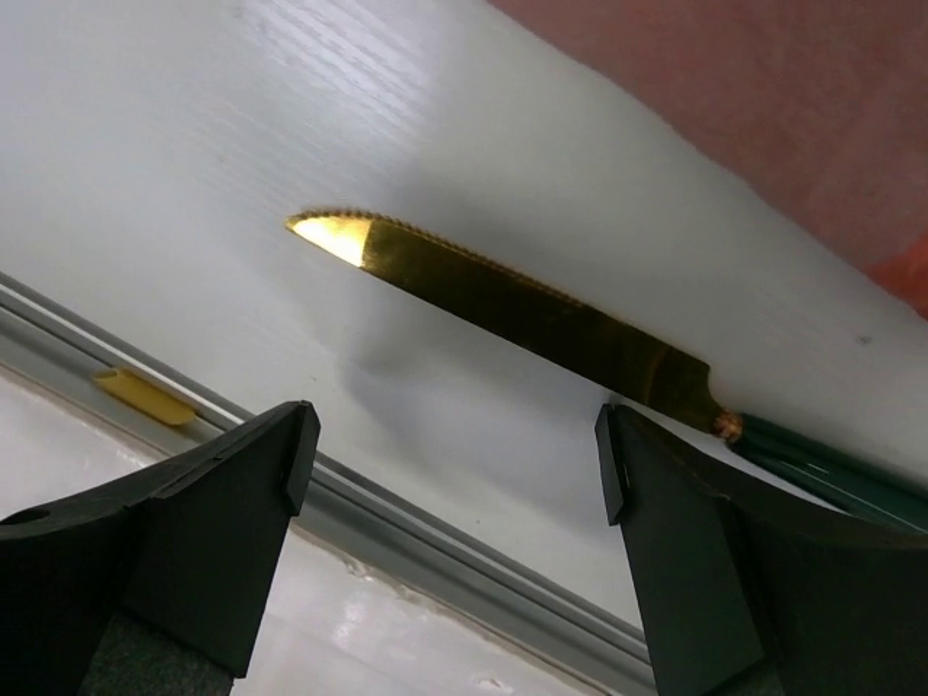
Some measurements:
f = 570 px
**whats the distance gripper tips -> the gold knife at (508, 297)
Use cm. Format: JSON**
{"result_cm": 3.6}

